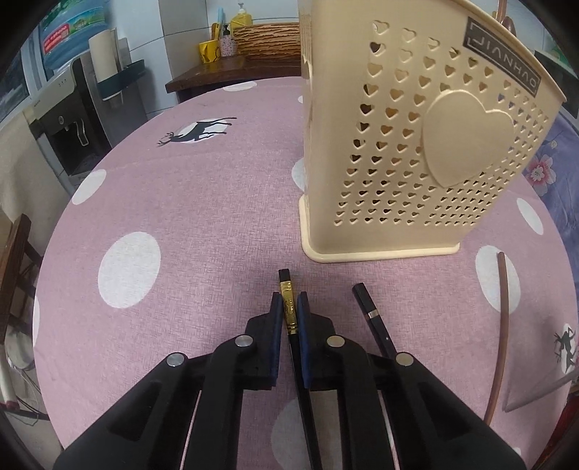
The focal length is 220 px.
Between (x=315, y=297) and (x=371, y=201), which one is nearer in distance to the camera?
(x=371, y=201)

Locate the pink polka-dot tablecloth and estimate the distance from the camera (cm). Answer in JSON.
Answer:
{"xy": [188, 224], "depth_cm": 16.4}

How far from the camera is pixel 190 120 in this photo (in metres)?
0.28

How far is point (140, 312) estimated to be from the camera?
12.3cm

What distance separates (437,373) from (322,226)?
0.390ft

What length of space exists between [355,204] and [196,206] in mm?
133

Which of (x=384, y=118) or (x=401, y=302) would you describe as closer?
(x=384, y=118)

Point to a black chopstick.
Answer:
(294, 334)

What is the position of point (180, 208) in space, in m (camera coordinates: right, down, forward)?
(-0.095, -0.030, 0.174)

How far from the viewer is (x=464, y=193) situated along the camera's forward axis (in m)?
0.09

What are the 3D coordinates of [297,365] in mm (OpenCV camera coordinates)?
(4, 66, 107)

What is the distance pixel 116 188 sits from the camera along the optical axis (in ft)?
0.65

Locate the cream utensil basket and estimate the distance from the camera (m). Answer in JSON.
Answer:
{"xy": [409, 156], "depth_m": 0.074}

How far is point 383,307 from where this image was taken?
12.6 centimetres

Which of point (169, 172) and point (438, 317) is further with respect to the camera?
point (169, 172)

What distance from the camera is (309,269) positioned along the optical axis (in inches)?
5.58

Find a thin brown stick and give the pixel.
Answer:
(503, 326)

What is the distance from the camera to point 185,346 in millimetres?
113

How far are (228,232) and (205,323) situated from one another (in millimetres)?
68

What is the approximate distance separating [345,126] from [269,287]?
3.99 inches

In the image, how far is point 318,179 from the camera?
0.300ft
